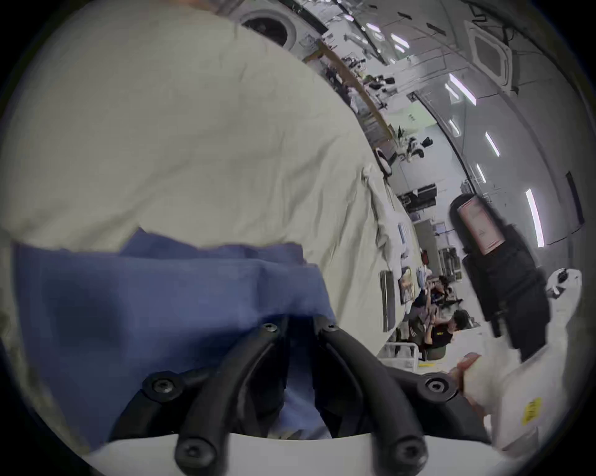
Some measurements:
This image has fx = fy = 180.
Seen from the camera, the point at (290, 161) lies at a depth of 9.6 in.
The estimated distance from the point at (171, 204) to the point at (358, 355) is 6.3 in.
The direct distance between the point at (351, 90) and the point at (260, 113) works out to 179.6 in.
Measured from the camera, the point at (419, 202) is 214.3 in away.
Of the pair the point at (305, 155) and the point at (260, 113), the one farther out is the point at (305, 155).
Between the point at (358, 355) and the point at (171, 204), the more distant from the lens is the point at (171, 204).
